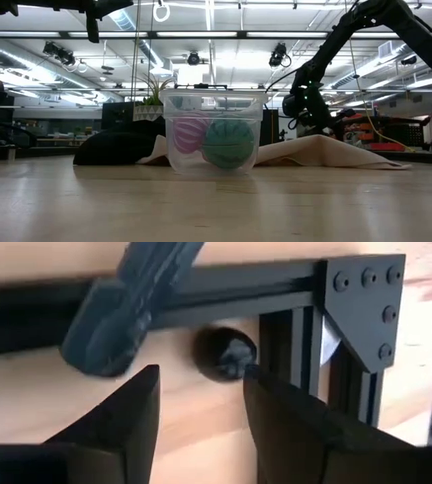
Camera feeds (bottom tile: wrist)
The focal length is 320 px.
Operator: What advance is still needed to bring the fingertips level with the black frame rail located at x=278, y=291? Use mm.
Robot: 37 mm
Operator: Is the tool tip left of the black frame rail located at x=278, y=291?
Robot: yes
